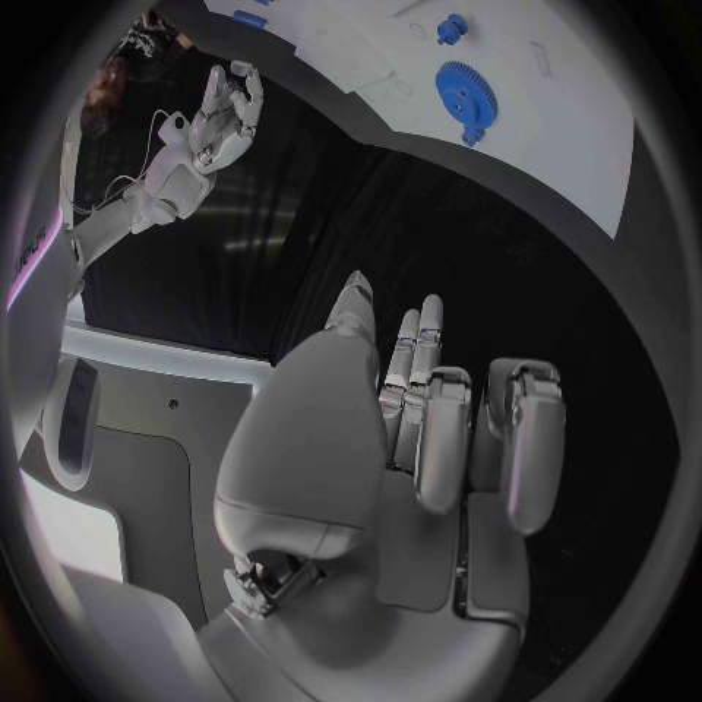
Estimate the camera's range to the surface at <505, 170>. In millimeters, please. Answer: approximately 141mm
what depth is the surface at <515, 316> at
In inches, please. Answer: approximately 14.1in
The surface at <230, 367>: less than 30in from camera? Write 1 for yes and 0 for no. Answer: 0
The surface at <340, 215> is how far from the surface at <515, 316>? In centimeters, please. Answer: approximately 87.3cm
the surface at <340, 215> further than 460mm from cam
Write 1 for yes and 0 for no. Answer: 1
